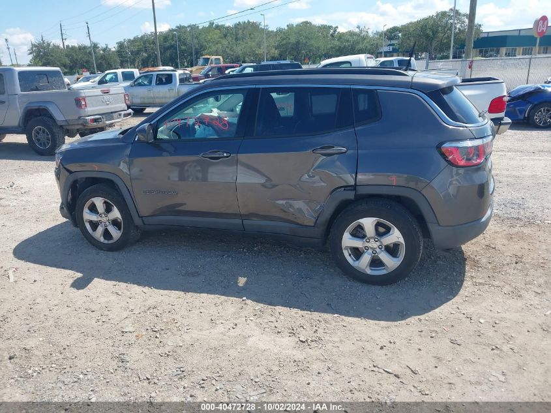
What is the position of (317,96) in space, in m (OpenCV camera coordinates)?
(0.39, -1.00, 4.14)

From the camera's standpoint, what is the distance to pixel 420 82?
153 inches

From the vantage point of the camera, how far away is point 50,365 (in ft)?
10.6

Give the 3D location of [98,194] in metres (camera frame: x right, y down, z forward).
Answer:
(-1.91, -0.13, 4.90)

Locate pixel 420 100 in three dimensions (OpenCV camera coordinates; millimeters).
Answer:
(1224, -889, 3809)

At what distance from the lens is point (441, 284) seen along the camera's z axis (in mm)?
4125

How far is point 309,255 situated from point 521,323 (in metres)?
2.06

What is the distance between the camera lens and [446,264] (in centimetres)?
448

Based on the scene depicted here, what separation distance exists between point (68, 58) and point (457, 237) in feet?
247

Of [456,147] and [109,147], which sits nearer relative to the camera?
[456,147]

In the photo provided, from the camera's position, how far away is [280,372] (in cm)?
306

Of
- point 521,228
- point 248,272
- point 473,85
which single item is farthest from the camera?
point 473,85

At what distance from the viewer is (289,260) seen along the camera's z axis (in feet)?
15.5

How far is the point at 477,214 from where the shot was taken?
386 cm

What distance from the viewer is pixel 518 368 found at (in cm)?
299

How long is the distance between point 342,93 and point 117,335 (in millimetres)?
2780

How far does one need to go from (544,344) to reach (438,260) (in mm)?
1425

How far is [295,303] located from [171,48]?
255 feet

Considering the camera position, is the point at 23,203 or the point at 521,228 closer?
the point at 521,228

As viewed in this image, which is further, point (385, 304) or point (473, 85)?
point (473, 85)

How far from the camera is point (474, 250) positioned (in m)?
4.77

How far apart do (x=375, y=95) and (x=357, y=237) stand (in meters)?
1.26

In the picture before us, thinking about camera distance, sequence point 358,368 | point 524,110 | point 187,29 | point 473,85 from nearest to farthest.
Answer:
point 358,368, point 473,85, point 524,110, point 187,29
